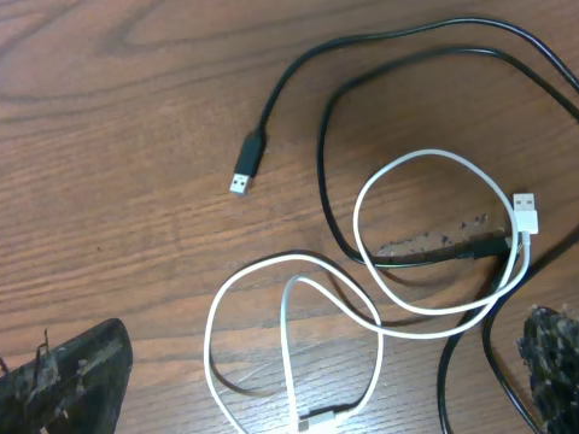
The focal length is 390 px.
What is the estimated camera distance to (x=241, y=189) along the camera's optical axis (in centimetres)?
26.5

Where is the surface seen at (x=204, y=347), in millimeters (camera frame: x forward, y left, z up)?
(261, 55, -86)

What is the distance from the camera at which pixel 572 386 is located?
0.071m

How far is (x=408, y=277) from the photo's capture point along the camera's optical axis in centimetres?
24.8

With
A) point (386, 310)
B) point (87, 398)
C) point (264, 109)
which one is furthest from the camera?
point (264, 109)

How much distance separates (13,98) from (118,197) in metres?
0.116

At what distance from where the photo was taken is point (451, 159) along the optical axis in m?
0.252

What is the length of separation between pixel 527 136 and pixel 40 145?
343mm

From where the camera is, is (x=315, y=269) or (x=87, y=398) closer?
(x=87, y=398)

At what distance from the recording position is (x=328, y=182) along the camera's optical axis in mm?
263

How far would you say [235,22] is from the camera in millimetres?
286

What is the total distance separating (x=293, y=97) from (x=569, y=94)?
18.5cm

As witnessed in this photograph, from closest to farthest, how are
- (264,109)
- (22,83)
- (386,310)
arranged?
(386,310)
(264,109)
(22,83)

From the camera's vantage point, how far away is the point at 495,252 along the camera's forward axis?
0.239 meters

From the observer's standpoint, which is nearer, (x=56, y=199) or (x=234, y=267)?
(x=234, y=267)

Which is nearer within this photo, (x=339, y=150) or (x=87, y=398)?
(x=87, y=398)

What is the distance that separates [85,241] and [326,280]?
6.73 inches

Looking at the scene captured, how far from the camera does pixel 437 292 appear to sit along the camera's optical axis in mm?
244

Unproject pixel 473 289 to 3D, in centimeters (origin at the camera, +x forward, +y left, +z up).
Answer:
(24.1, -11.7, -4.6)

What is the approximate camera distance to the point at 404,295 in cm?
24.7

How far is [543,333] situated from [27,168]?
33.3 centimetres

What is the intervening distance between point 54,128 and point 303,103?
7.24 inches

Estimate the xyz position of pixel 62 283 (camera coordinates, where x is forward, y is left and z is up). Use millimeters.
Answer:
(282, 157, -47)
